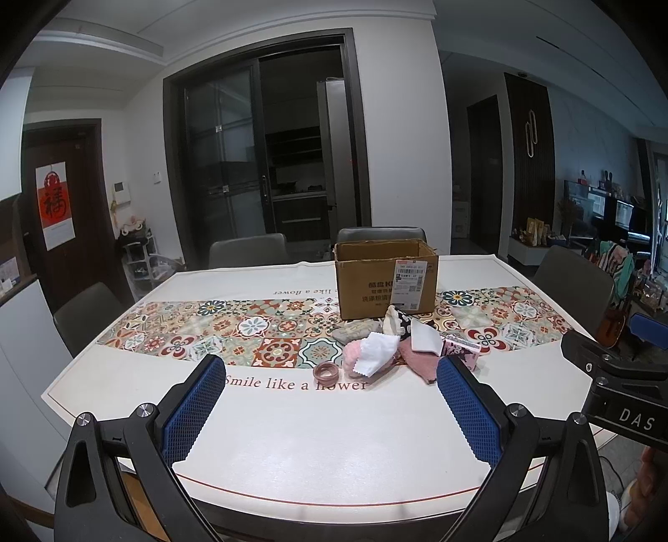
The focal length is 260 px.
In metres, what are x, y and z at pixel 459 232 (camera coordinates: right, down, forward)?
(2.002, -0.792, 3.585)

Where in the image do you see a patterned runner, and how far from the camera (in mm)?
[233,329], 610 mm

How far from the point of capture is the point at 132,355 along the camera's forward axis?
51.4cm

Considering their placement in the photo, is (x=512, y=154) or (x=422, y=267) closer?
(x=422, y=267)

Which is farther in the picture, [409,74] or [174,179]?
[174,179]

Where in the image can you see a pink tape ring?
(327, 370)

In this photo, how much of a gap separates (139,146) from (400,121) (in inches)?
84.72

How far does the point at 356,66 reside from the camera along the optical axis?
49.64 inches

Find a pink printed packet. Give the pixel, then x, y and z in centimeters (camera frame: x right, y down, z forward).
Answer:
(460, 347), at (22.8, 11.3, 40.2)

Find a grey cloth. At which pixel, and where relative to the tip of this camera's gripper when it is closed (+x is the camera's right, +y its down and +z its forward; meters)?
(355, 331), offset (0.051, 0.066, 0.401)

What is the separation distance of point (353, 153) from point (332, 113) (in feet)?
1.28

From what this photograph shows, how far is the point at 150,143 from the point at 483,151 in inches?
149.96

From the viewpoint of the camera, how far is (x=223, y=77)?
139.8cm

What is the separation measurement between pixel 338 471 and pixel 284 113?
13.244 feet

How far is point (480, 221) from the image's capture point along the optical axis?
3.18 meters

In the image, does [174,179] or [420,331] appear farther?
[174,179]

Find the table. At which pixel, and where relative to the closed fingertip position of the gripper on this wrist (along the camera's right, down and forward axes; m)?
(291, 437), offset (-0.059, 0.195, 0.202)

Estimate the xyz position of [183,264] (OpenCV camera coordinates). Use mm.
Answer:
(-1282, -167, 1963)

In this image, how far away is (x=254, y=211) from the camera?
1877mm

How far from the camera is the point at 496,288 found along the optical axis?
67.8 cm

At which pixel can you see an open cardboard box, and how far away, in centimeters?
[385,279], 56.2 centimeters

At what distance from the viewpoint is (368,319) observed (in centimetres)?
58.6

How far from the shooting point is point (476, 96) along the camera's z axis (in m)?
2.35
